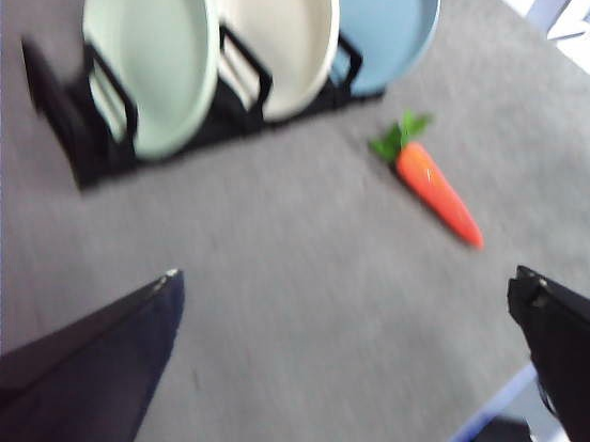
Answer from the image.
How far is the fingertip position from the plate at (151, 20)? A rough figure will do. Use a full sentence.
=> Measured from the fingertips, the plate at (151, 20) is 44 cm away.
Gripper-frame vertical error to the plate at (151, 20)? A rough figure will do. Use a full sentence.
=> The TCP, moving up or down in the tool frame to center on the plate at (151, 20), needs to go 6 cm up.
